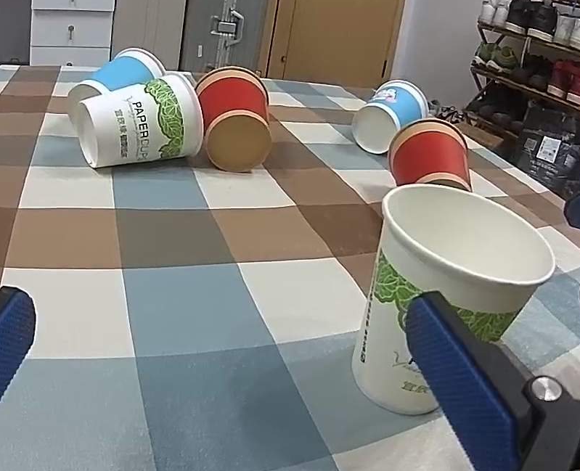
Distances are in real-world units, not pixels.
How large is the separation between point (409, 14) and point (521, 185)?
2.568 m

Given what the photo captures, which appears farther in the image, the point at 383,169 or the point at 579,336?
the point at 383,169

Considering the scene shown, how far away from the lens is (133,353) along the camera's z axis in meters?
0.186

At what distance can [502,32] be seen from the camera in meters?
1.670

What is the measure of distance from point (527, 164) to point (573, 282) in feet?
4.703

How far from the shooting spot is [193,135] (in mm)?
339

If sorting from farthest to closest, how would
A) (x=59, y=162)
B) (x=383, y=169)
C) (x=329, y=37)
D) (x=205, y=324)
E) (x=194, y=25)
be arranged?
1. (x=329, y=37)
2. (x=194, y=25)
3. (x=383, y=169)
4. (x=59, y=162)
5. (x=205, y=324)

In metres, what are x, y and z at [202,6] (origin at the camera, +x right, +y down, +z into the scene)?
(-0.340, -0.928, 1.623)

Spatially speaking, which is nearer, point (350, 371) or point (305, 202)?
point (350, 371)

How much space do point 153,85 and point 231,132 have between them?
7.4 cm

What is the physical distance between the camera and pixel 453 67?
7.595 feet

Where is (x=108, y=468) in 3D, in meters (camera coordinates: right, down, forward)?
(-0.060, 0.086, 0.135)

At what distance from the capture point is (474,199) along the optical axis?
0.199 meters

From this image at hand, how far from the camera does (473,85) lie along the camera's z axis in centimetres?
218.2

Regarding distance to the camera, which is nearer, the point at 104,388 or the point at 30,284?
the point at 104,388

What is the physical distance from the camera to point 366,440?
17.4cm

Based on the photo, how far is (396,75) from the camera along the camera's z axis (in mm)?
2789

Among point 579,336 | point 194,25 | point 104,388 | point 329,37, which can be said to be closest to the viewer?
point 104,388

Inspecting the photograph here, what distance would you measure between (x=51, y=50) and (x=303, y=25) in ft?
4.703

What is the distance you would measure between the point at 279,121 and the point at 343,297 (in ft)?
1.002

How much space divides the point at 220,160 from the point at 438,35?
2.507 metres

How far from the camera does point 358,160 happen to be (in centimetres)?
44.6

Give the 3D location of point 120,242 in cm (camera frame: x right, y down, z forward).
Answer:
(-10.0, 0.6, 25.4)
